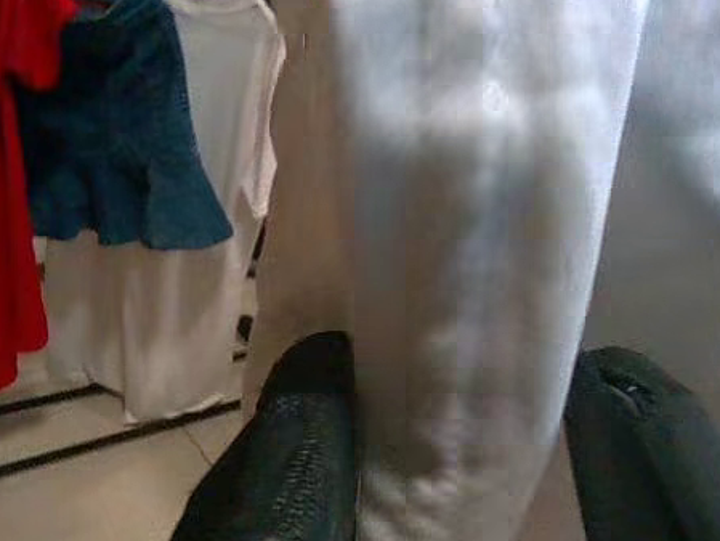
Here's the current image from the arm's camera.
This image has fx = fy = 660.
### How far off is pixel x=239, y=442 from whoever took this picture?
I'd say 2.8 inches.

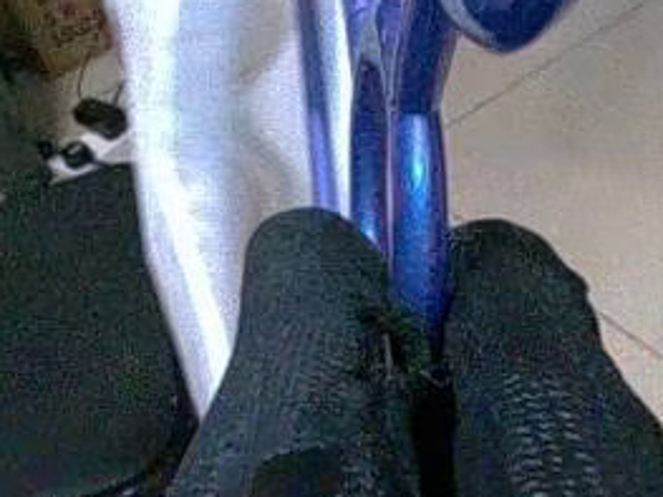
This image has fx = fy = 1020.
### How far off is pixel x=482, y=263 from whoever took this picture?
I'd say 3.4 inches.

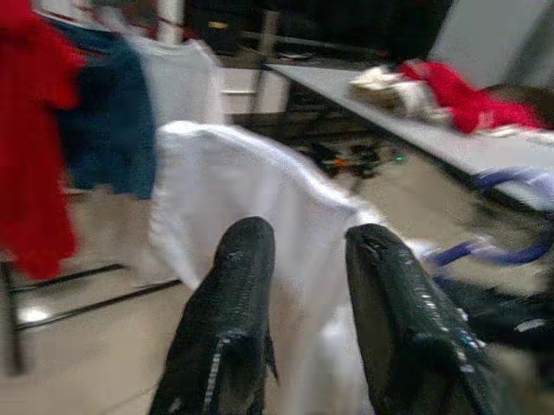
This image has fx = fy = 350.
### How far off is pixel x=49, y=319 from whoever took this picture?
I'd say 38.2 inches.

